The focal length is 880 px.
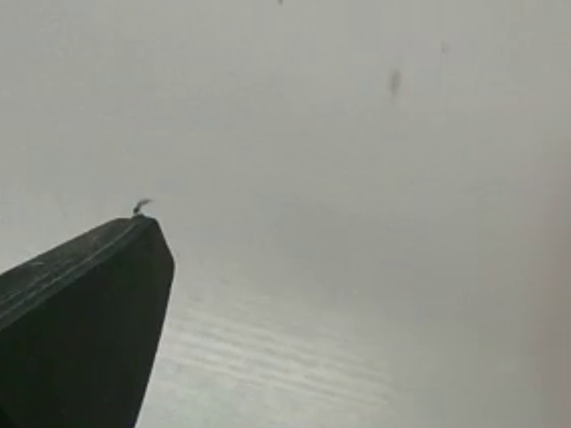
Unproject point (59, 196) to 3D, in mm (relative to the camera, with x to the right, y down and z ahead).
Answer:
(-99, -9, 419)

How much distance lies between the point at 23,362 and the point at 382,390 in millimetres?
316

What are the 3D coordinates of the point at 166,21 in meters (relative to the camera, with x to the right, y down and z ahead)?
(-0.058, -0.097, 0.447)

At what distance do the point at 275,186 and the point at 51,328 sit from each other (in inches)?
12.47

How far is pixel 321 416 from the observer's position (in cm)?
40.5

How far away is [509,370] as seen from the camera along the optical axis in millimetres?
419

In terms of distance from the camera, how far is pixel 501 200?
441mm

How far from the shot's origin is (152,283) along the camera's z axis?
0.152 metres

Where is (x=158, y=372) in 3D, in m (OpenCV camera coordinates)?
(-0.053, 0.068, 0.404)

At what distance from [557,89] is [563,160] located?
0.136ft

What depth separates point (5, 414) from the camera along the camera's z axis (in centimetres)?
10.6

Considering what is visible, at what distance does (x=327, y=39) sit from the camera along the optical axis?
454 mm

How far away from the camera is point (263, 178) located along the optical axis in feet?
1.414

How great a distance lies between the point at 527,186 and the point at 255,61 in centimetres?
15.4

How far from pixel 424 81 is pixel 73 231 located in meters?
0.187

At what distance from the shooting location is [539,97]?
18.10 inches

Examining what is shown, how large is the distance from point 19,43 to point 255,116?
11.5 centimetres

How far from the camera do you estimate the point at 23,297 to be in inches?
4.40

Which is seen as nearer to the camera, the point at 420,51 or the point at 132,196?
the point at 132,196
